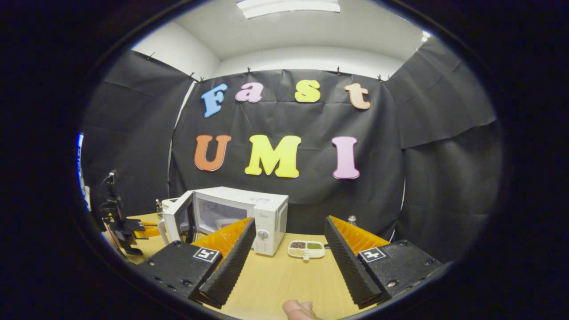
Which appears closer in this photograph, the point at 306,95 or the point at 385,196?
the point at 385,196

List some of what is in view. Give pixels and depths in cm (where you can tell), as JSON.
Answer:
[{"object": "pale plate", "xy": [220, 221]}, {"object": "white microwave", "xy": [249, 214], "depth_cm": 46.0}, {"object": "wooden table", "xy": [284, 279]}]

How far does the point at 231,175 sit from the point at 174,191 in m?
0.557

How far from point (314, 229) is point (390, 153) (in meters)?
0.728

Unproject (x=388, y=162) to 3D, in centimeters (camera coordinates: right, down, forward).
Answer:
(65.3, -0.7, 73.1)

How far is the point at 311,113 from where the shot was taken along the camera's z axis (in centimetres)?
90.1

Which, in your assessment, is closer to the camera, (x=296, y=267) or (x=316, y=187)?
(x=296, y=267)

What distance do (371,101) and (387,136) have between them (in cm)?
32.9

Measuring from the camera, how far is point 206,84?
973 millimetres

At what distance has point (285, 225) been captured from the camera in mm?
661

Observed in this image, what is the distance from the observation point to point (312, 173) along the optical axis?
82.7 centimetres

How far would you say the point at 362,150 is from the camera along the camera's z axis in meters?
0.778

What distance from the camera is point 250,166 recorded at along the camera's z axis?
90.8 cm

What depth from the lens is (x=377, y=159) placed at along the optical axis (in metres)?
0.757

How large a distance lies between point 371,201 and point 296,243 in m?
0.530

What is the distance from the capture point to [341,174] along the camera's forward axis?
2.555ft

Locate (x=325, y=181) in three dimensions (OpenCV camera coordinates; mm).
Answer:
(231, 123, 793)

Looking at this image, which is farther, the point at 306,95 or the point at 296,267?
the point at 306,95
